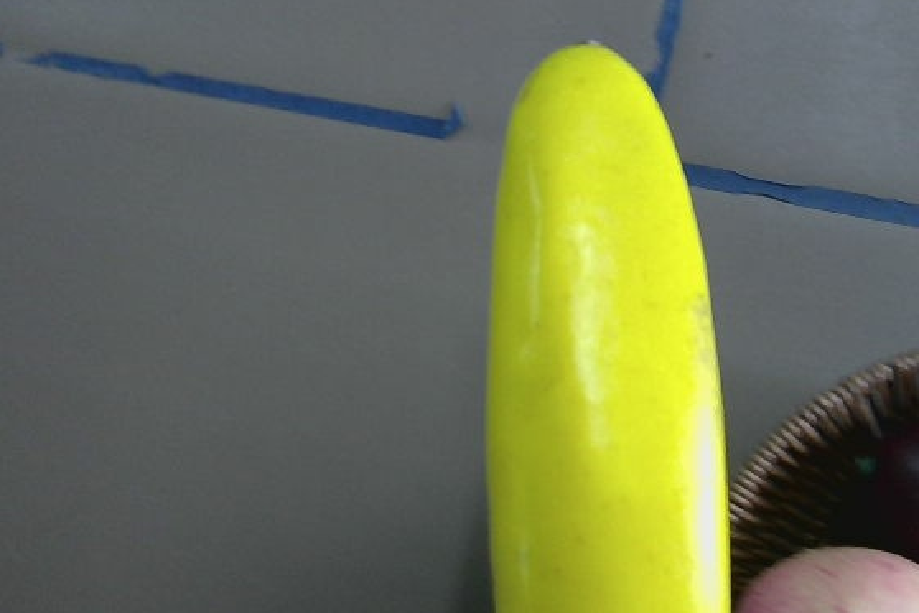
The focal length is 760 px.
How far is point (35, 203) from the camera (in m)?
0.413
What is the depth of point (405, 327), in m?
0.358
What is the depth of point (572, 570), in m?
0.114
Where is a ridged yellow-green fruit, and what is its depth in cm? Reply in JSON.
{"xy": [608, 465], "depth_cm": 11.4}
